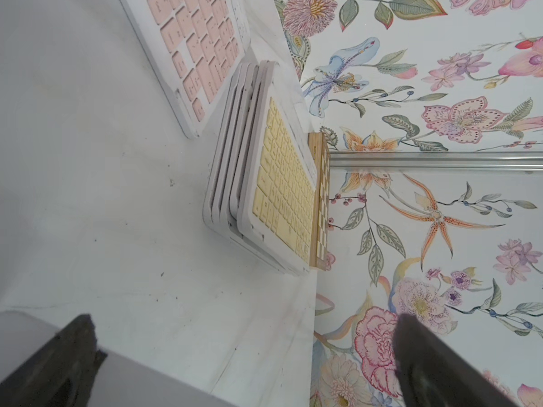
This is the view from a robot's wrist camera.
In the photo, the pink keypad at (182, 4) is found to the left of the gripper.
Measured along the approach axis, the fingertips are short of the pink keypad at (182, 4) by 15.8 cm.
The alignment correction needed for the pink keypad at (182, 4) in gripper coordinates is 4.2 cm to the left and 8.4 cm up.
